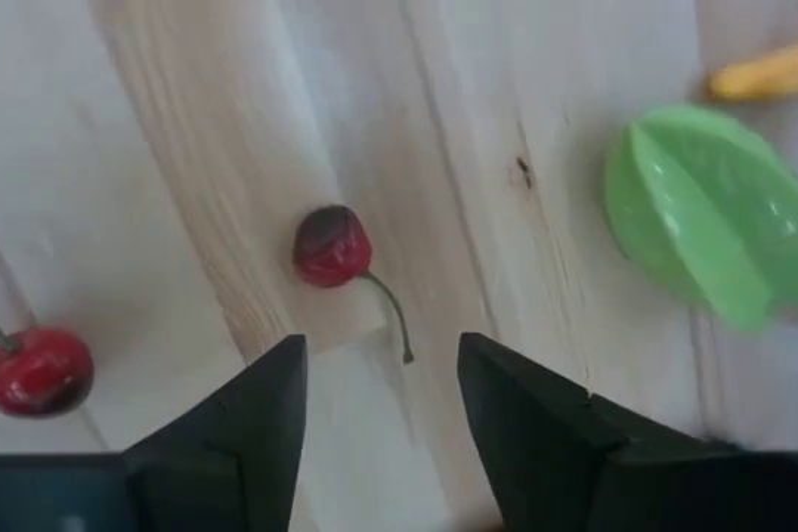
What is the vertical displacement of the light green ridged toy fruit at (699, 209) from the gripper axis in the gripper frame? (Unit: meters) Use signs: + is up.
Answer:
0.024
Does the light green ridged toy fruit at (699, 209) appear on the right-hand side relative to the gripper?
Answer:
Yes
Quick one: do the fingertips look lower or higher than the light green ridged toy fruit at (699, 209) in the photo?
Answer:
Lower
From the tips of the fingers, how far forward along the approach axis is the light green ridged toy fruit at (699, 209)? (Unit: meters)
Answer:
0.038
